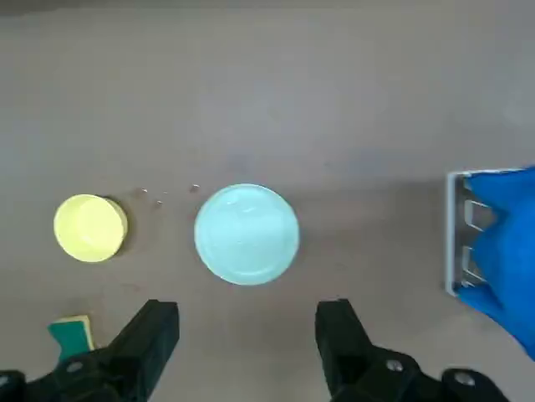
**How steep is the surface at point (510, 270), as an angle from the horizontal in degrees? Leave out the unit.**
28

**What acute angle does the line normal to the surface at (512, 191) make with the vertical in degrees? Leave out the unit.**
63

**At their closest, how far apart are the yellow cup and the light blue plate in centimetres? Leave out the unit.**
11.3

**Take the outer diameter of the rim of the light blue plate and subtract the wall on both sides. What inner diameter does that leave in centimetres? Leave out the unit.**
17.3

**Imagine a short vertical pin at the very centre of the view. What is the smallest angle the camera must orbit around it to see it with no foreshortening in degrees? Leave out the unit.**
82

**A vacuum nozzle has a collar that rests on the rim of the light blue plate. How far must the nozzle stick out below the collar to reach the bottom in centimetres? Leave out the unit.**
1.4

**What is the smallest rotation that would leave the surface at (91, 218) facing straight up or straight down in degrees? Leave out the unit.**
4

